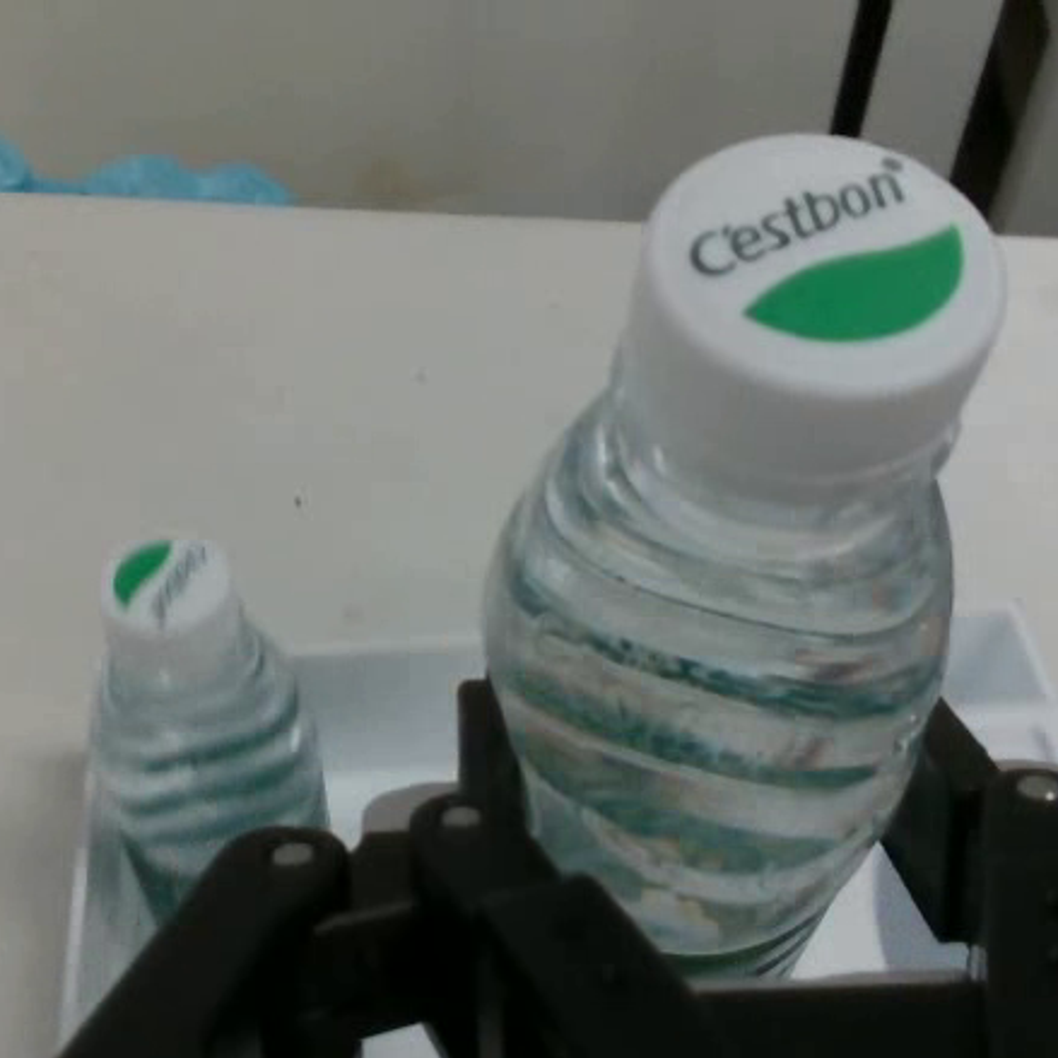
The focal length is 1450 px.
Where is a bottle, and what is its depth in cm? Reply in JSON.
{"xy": [203, 748], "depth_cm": 36.7}
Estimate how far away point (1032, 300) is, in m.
0.698
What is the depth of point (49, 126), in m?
1.110
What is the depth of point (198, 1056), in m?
0.109
